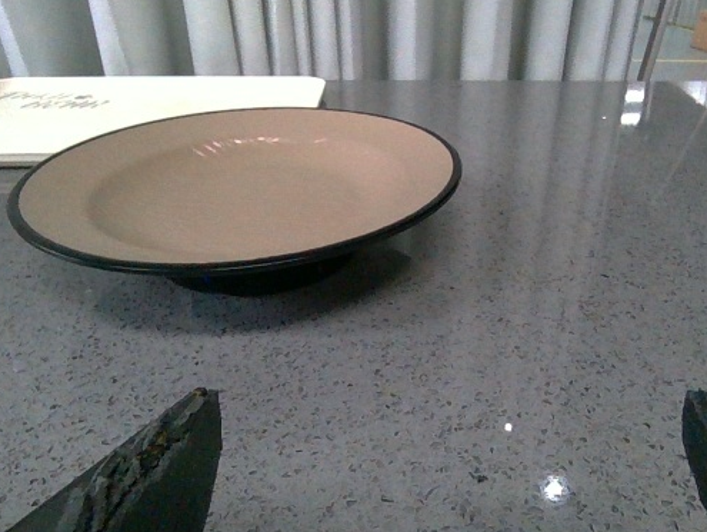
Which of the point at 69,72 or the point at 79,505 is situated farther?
the point at 69,72

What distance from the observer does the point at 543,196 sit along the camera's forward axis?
1.279 ft

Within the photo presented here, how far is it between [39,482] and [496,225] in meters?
0.27

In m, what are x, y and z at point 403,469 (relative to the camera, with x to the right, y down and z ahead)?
(0.017, 0.067, 0.186)

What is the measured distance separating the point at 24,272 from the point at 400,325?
20.3 centimetres

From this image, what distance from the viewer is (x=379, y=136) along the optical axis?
0.36 m

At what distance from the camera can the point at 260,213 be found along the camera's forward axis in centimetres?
33.5

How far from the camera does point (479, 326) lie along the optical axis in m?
0.26

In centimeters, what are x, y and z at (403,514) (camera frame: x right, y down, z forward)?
(1.5, 7.6, 17.1)

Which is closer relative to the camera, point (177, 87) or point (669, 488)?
point (669, 488)

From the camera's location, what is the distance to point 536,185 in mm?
409

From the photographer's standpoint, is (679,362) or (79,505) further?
(679,362)

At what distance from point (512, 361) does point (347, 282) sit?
0.10 m

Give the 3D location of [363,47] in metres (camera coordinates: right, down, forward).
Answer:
(0.013, -0.274, 0.722)

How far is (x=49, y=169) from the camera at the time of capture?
0.31 meters

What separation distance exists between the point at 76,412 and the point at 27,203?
0.11 metres

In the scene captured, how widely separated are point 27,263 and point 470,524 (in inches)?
10.73

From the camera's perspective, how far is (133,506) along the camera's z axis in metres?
0.07

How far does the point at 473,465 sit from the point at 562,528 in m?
0.03

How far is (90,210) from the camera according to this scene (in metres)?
0.30

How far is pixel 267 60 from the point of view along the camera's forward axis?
2.386ft

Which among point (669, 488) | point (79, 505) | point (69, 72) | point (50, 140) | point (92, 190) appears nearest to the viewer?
point (79, 505)

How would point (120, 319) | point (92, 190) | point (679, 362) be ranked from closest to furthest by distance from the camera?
point (679, 362)
point (120, 319)
point (92, 190)
